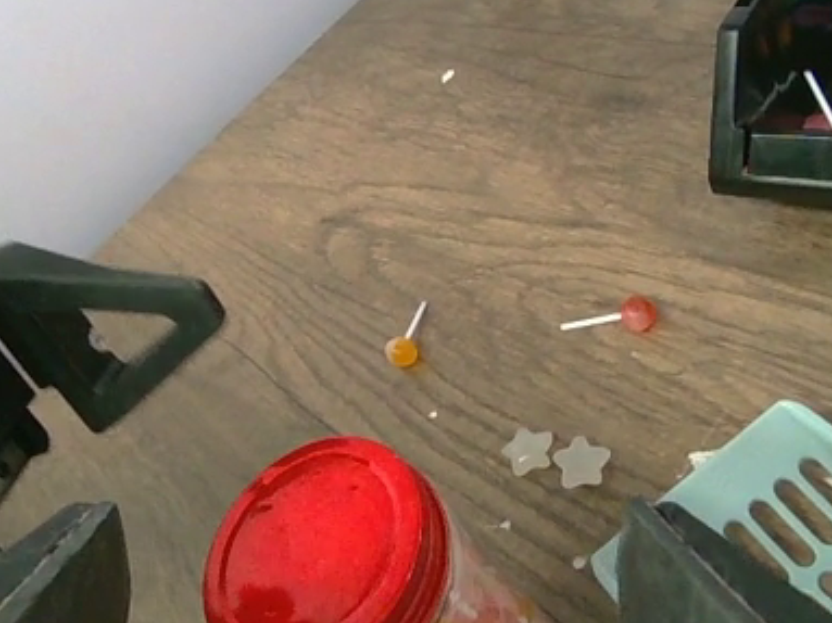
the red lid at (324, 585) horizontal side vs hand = Left
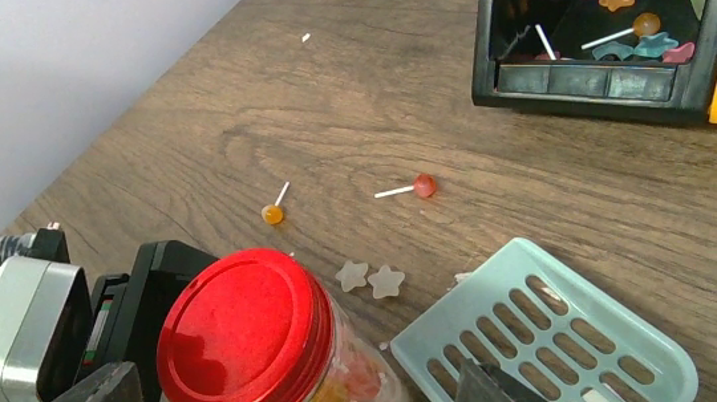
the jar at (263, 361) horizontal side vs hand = Left
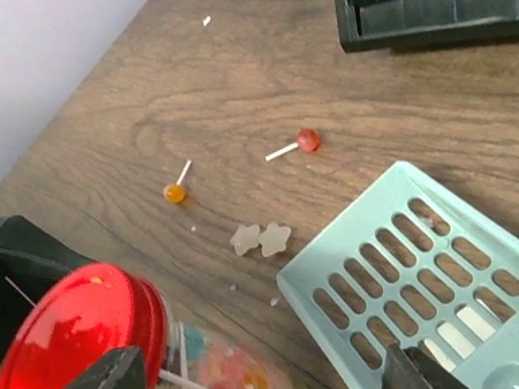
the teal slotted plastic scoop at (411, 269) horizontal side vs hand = Right
